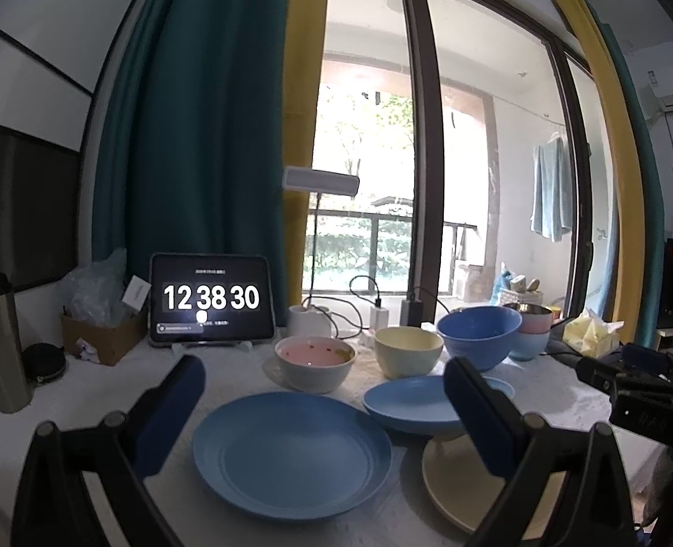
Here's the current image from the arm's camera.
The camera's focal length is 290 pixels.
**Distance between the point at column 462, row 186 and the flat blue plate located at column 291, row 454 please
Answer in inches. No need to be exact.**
96in

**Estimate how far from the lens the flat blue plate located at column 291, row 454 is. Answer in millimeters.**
248mm

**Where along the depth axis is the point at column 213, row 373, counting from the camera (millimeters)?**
399mm

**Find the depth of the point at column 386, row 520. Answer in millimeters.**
171mm

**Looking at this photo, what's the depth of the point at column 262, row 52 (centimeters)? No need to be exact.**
46cm

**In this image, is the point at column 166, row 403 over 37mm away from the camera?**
yes

